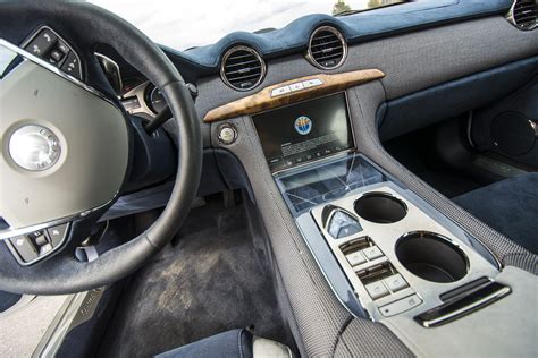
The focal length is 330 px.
> Which one is deeper in the image, the center console or the wood trim panel at pixel (292,96)? Answer in a sentence.
The wood trim panel sits farther back.
> What's nearer the camera in this picture, the infotainment touchscreen or the switch panel at pixel (55,51)? Answer in a sentence.
The switch panel is closest.
> For this image, is the brushed metal trim at pixel (389,254) less than 300 millimetres away from the camera?
no
> Quick one: depth of the surface at (110,32)? Tell me briefly.
Approximately 356 millimetres.
> Which is nearer to the camera, would you say: the surface at (434,52) or the surface at (36,252)? Answer in a sentence.
The surface at (36,252) is closest.
> camera to the surface at (314,239) distance pls
Tell me briefly.
463 millimetres, roughly.
> Now find how far the infotainment touchscreen at pixel (304,131) is from the switch panel at pixel (55,51). Tell me briefly.
roughly 444 millimetres
> How much distance lies between the surface at (434,52) and the wood trim panel at pixel (292,96), point to point? Tell me briefly.
Straight line: 366 millimetres.
